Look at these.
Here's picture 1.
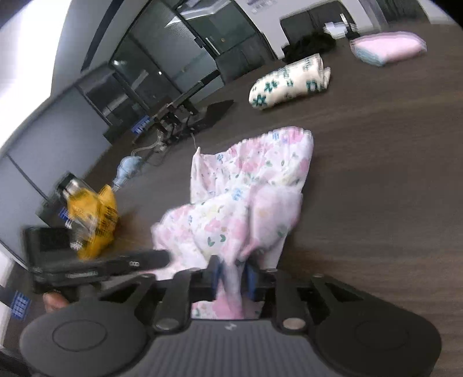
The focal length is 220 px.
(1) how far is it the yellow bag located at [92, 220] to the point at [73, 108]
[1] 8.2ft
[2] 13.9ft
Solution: 2
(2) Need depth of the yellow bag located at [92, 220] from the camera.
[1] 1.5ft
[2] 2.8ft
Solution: 1
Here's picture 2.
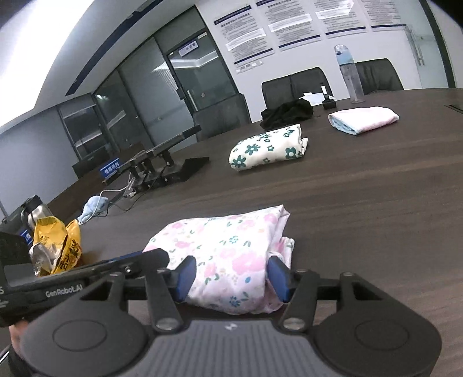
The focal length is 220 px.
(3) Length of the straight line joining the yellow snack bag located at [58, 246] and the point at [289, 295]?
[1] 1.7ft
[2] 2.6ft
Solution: 1
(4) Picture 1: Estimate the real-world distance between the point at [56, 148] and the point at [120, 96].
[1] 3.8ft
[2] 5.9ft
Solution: 2
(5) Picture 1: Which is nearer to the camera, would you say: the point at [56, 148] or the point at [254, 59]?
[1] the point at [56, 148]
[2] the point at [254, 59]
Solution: 2
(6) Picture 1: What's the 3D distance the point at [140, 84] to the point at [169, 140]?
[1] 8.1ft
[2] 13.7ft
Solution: 2
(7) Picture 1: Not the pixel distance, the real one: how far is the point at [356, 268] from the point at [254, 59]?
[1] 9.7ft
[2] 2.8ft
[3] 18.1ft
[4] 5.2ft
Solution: 4
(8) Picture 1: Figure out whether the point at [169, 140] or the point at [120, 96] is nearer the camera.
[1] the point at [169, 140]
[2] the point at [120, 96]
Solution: 1
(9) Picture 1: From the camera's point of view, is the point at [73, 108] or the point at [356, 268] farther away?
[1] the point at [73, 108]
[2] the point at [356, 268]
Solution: 1
